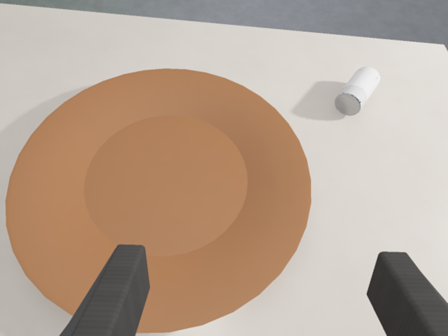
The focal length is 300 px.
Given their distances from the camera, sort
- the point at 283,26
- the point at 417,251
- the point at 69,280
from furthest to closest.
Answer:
the point at 283,26 → the point at 417,251 → the point at 69,280

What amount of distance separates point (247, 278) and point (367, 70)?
0.778 ft

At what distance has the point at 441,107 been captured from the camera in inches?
12.63

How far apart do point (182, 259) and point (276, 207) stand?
7.9 cm

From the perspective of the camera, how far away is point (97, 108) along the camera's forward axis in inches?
10.74

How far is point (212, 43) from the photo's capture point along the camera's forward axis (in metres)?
0.35

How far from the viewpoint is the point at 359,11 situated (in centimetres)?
167.3

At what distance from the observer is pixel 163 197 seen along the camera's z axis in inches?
9.47

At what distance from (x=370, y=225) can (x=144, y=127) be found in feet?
0.69

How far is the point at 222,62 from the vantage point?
0.34 meters

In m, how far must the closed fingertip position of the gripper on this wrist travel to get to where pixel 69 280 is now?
0.15

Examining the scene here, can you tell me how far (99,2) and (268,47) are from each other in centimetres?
155.2

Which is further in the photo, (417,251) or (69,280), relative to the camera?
(417,251)

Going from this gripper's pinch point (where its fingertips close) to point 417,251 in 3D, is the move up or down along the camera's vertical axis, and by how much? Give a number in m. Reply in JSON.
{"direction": "down", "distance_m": 0.033}

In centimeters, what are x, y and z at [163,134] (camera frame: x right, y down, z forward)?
(-5.4, -3.0, 27.3)

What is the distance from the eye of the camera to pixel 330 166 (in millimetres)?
271

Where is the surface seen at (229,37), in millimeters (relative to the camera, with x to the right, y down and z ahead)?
(7, -155, 360)

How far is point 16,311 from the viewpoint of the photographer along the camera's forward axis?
0.20m

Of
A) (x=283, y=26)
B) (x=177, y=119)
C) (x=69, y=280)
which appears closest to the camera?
(x=69, y=280)

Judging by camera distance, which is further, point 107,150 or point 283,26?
point 283,26

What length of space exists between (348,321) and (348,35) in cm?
165.1

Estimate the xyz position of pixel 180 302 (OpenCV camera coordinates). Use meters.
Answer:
(-0.028, 0.085, 0.192)

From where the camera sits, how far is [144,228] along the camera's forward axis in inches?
8.89

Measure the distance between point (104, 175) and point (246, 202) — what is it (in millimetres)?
117

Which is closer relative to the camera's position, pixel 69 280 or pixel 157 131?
pixel 69 280

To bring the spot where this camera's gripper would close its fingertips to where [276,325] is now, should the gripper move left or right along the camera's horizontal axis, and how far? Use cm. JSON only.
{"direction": "right", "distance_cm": 2.4}

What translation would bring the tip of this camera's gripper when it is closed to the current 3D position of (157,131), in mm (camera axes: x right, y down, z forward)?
(-71, -64, 181)
